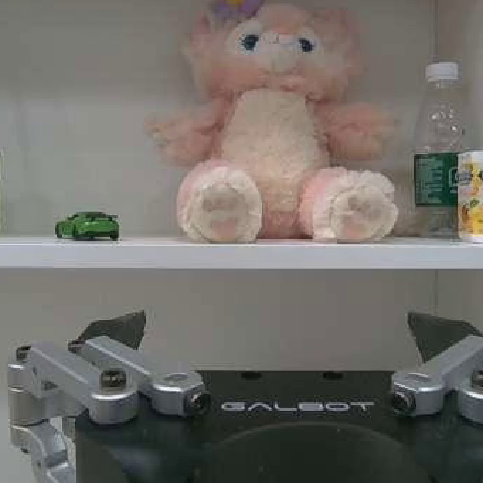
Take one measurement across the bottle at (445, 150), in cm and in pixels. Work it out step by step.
Real size ~ 5.0 cm
Edge pixels: (414, 150), (465, 150)
Size in pixels = 465 - 414 = 51 px
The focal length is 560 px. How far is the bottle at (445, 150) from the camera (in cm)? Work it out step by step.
Distance = focal length * real size / size in pixels = 560 * 5.0 / 51 = 54.9 cm
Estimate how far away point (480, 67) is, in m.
0.559
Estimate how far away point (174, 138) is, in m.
0.538
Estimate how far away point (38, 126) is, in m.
0.667
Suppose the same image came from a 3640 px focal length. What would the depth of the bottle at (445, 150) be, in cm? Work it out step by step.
Distance = focal length * real size / size in pixels = 3640 * 5.0 / 51 = 356.9 cm
